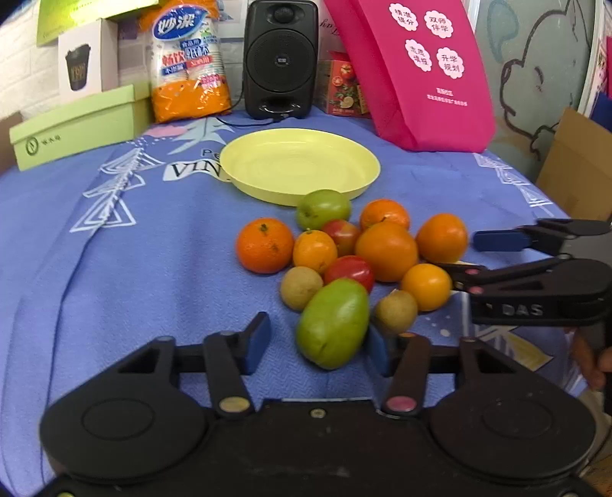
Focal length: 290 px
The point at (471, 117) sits 0.460 m from the camera.
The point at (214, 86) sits 0.419 m from the camera.
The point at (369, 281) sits 0.171 m from the camera.
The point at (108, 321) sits 0.140 m from the camera.
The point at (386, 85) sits 0.381 m from the camera.
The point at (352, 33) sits 0.387 m from the camera.
